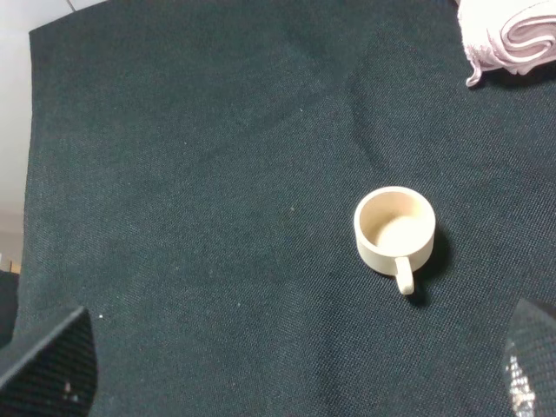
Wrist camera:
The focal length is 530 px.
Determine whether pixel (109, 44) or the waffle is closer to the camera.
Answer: I can't answer that: there isn't a waffle in the photo.
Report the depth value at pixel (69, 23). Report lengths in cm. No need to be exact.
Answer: 61 centimetres.
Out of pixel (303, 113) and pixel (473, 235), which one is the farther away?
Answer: Pixel (303, 113).
